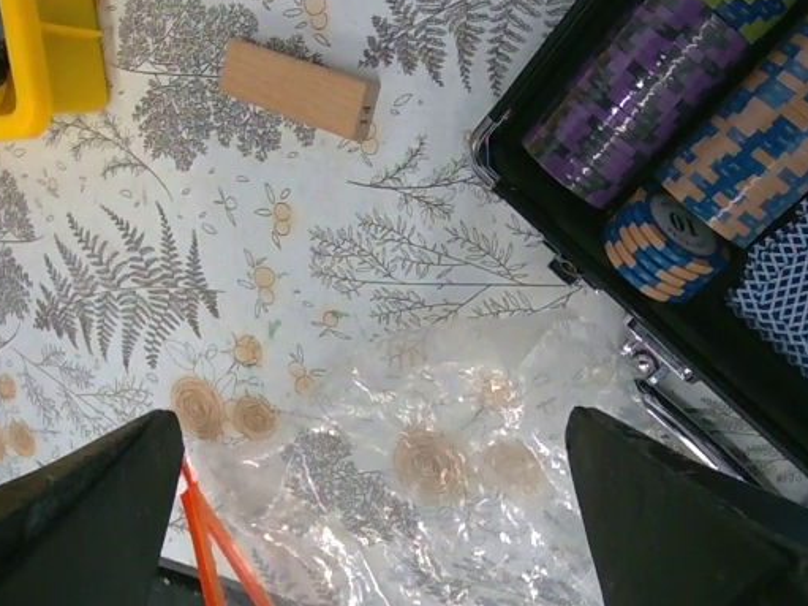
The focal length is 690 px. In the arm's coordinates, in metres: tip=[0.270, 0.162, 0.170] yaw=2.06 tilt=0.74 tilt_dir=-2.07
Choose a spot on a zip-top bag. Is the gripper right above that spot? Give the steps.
Zip-top bag: at (419, 496)
Where the gripper would land: (549, 284)
Offset right in the picture ~ -0.059 m
Offset up in the picture ~ -0.116 m
Picture right, in the arm's axes = (cos(yaw), sin(yaw)) = (cos(2.06), sin(2.06)) = (-0.470, 0.883)
Picture up, in the arm's axes = (-sin(yaw), cos(yaw)) = (-0.883, -0.470)
Move = offset right * picture right + offset up * picture up = -0.059 * (-0.470, 0.883) + (-0.116) * (-0.883, -0.470) = (0.130, 0.002) m
Target = tip + move = (0.270, 0.162) + (0.130, 0.002) = (0.400, 0.164) m
Length of the move = sqrt(0.130**2 + 0.002**2) = 0.130 m
Lined up (within 0.02 m)? 0.130 >= 0.02, so no
